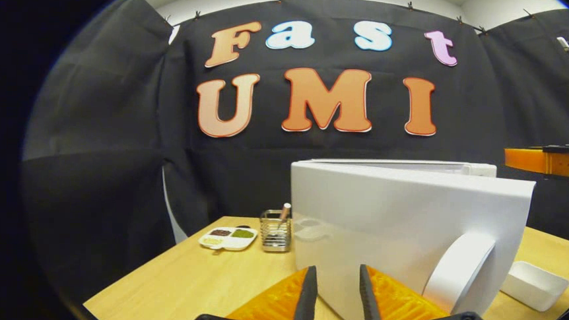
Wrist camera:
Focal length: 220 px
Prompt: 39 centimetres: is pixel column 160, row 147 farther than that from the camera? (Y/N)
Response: Y

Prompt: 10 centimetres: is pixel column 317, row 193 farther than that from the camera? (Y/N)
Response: Y

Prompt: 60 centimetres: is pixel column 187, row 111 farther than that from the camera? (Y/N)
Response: Y

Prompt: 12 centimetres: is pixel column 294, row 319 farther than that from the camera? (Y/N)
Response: N

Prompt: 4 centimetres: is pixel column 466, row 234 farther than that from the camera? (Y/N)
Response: Y

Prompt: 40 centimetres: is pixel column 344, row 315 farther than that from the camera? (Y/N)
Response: N

